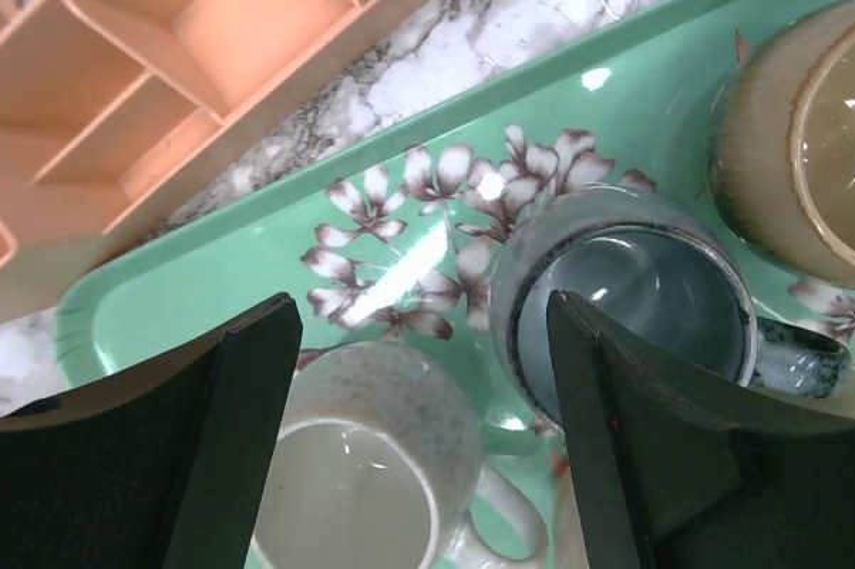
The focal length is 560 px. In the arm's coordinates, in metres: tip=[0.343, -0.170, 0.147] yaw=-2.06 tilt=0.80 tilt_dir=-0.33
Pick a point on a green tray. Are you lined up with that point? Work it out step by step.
Green tray: at (612, 107)
Going straight down, the gripper lands at: (473, 251)
Error right in the picture ≈ 0.064 m
Error up in the picture ≈ 0.067 m
Picture right, in the arm's axes = (cos(yaw), sin(yaw)) = (cos(-2.06), sin(-2.06)) = (-0.470, -0.883)
Picture up, in the arm's axes = (-sin(yaw), cos(yaw)) = (0.883, -0.470)
Move = error right × picture right + error up × picture up = 0.064 × (-0.470, -0.883) + 0.067 × (0.883, -0.470) = (0.029, -0.088) m
Goal = tip + move = (0.343, -0.170) + (0.029, -0.088) = (0.372, -0.258) m
Distance to move = √(0.029² + (-0.088)²) = 0.093 m
Lined up (within 0.02 m)? 0.093 ≥ 0.02, so no
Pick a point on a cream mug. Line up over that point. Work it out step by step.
Cream mug: at (805, 117)
Going straight down, the gripper lands at: (473, 251)
Error right in the picture ≈ 0.109 m
Error up in the picture ≈ 0.051 m
Picture right, in the arm's axes = (cos(yaw), sin(yaw)) = (cos(-2.06), sin(-2.06)) = (-0.470, -0.883)
Picture up, in the arm's axes = (-sin(yaw), cos(yaw)) = (0.883, -0.470)
Move = error right × picture right + error up × picture up = 0.109 × (-0.470, -0.883) + 0.051 × (0.883, -0.470) = (-0.006, -0.120) m
Goal = tip + move = (0.343, -0.170) + (-0.006, -0.120) = (0.337, -0.290) m
Distance to move = √((-0.006)² + (-0.120)²) = 0.120 m
Lined up already (within 0.02 m)? 0.120 ≥ 0.02, so no
